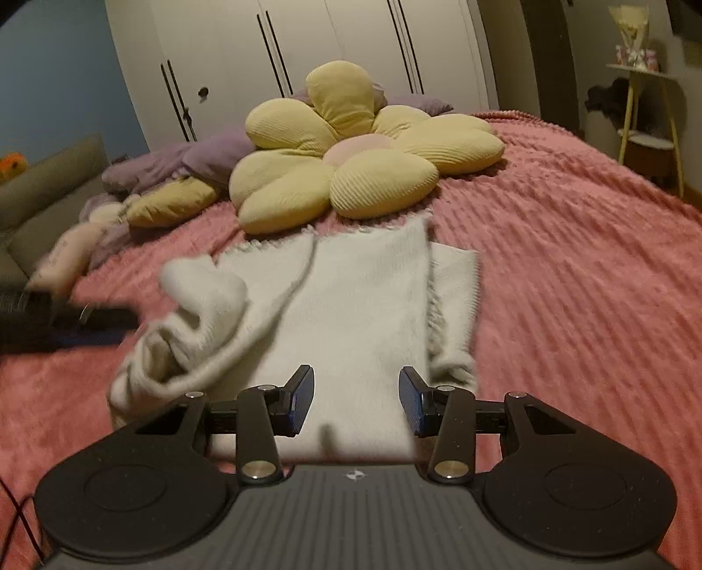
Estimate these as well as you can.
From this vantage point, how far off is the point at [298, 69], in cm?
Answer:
around 169.4 centimetres
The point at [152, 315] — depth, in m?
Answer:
around 0.408 metres
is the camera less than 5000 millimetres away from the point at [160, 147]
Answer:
yep
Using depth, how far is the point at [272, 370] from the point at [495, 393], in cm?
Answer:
around 13.6 centimetres
